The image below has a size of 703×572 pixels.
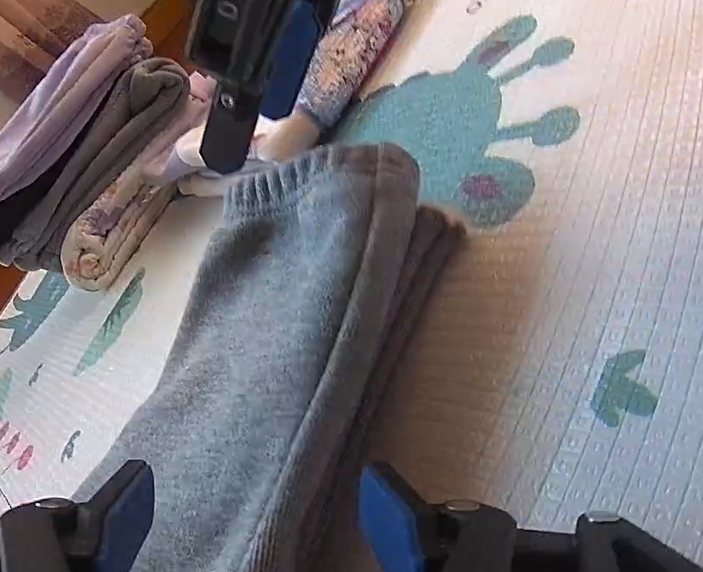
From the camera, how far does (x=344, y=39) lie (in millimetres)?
441

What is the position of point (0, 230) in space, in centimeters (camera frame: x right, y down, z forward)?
(-31.7, -5.5, 52.0)

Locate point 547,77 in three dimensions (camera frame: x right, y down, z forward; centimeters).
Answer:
(10.4, -10.8, 31.0)

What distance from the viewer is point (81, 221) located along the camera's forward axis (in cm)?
54.6

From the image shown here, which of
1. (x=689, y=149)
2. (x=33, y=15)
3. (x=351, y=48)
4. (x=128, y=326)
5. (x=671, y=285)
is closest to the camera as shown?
(x=671, y=285)

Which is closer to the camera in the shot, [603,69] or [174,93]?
[603,69]

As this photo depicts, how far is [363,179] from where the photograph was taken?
0.245m

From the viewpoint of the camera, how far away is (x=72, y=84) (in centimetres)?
53.3

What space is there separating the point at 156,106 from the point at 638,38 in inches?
16.68

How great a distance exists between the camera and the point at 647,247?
21.0 cm

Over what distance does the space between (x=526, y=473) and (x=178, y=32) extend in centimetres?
163.4

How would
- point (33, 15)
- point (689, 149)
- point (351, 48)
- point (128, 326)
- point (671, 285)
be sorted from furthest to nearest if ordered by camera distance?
point (33, 15), point (128, 326), point (351, 48), point (689, 149), point (671, 285)

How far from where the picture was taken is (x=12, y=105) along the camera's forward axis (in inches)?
55.93

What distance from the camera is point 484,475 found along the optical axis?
7.87 inches

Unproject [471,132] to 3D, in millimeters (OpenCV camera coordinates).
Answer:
(64, -80, 326)

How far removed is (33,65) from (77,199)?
102.0 cm

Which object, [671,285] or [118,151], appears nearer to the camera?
[671,285]

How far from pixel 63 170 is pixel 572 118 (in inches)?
17.58

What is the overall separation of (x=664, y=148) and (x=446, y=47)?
212 mm

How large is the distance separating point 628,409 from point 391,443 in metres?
0.092

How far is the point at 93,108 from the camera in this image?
0.541 meters

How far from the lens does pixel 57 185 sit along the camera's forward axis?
0.534 metres

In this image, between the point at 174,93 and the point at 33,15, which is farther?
the point at 33,15
